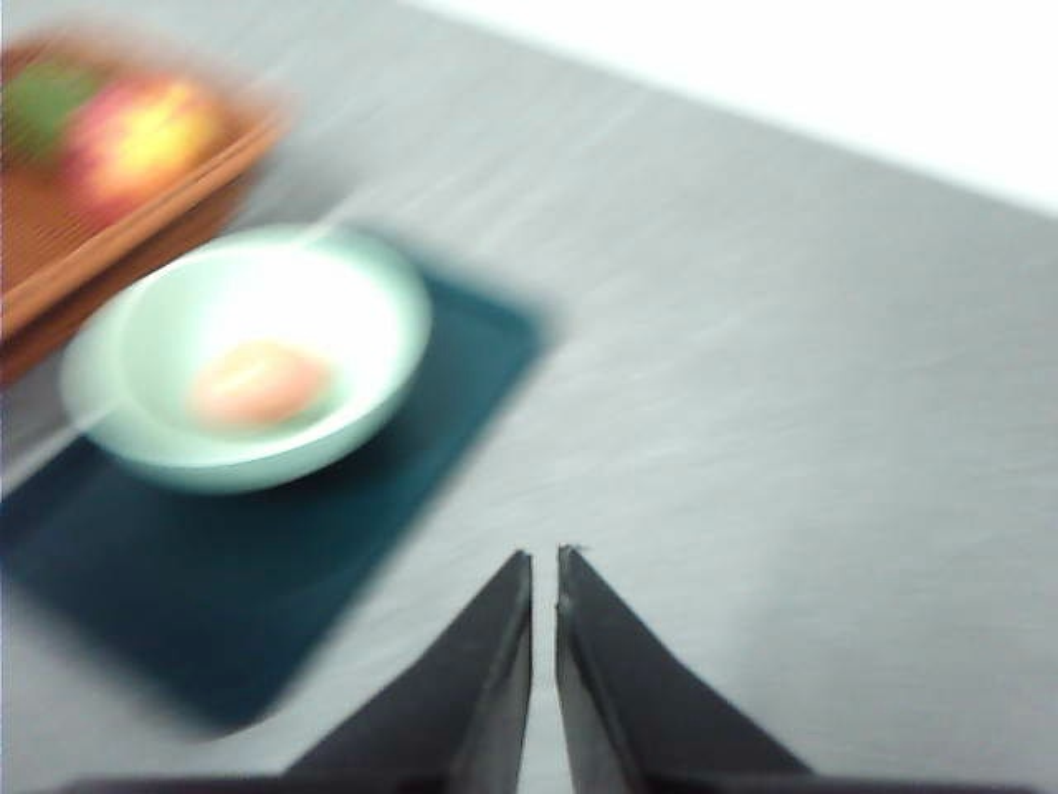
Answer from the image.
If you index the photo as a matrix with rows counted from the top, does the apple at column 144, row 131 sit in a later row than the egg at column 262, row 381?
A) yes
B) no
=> B)
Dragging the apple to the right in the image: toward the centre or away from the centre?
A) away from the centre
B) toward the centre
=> B)
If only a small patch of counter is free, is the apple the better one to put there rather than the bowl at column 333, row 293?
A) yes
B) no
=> A)
